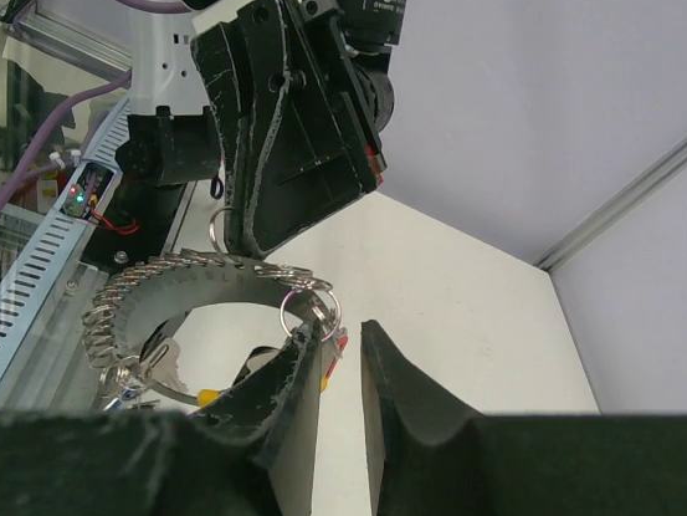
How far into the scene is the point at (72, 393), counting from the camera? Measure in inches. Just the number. 15.8
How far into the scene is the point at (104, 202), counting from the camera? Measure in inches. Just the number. 21.4
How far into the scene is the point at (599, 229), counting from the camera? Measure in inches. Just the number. 37.1
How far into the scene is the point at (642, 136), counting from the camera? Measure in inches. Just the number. 32.5
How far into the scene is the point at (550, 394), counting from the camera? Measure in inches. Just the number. 28.9
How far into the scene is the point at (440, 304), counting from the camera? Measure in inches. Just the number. 28.9
